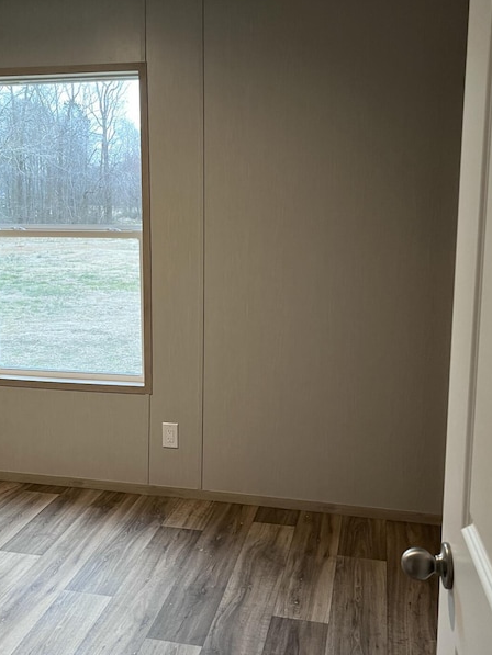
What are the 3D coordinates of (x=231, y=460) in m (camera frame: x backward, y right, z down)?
(-3.38, -0.07, 0.64)

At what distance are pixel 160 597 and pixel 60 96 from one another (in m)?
2.33

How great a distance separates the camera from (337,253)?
123 inches

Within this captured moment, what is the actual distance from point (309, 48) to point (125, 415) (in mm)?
1943

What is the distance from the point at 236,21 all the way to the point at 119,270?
1295mm

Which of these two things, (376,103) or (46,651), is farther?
(376,103)

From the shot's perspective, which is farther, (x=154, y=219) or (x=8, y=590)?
(x=154, y=219)

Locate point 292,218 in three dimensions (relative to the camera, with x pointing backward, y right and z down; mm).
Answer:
(-3130, 211, -494)

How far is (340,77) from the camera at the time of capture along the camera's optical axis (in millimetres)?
3003

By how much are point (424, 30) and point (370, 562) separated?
222 centimetres

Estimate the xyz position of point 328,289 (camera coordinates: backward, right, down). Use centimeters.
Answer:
(-315, 37, -18)

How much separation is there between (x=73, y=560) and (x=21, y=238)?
1606 mm

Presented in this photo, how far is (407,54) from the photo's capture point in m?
2.93

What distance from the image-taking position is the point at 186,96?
3129mm

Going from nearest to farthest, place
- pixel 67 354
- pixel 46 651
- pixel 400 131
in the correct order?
pixel 46 651 < pixel 400 131 < pixel 67 354

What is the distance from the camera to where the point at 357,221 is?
3.08 metres

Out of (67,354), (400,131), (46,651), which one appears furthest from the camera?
(67,354)

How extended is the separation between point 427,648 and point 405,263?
1.52 meters

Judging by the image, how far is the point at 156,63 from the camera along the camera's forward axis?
10.3ft

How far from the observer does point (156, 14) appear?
3.10 m

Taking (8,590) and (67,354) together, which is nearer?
(8,590)

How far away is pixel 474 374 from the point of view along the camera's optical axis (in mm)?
930

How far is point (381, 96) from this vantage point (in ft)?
9.77
